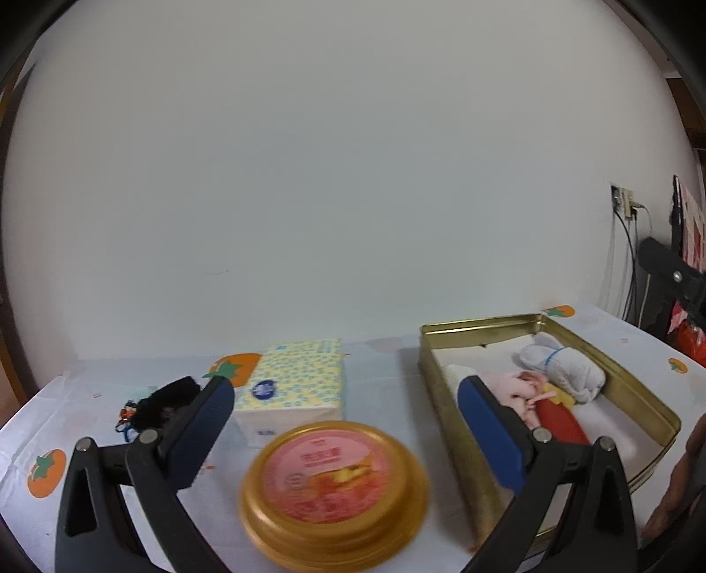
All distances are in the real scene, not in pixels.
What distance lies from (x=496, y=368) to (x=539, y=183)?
346 millimetres

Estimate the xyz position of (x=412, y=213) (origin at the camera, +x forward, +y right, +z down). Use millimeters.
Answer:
(367, 95, -122)

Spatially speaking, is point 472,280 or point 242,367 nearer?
point 242,367

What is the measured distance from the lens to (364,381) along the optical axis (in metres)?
0.315

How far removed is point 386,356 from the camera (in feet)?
1.208

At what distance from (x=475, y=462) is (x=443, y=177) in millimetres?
360

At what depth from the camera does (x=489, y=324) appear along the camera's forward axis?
0.338 meters

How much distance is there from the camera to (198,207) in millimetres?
336

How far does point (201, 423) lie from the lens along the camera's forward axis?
0.253ft

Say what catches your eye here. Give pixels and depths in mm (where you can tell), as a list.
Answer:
- gold tin [636,388]
- rolled white sock [561,373]: 208 mm

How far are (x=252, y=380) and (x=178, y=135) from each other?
0.362 metres

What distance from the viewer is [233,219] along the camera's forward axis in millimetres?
348

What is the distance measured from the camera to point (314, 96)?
0.295m

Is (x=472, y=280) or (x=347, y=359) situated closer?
(x=347, y=359)

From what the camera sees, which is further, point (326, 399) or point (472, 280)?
point (472, 280)

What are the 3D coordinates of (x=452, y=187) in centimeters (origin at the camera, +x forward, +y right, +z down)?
(35.7, 15.9, -16.5)

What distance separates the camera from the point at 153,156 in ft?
0.973

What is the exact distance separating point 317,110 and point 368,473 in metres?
0.399
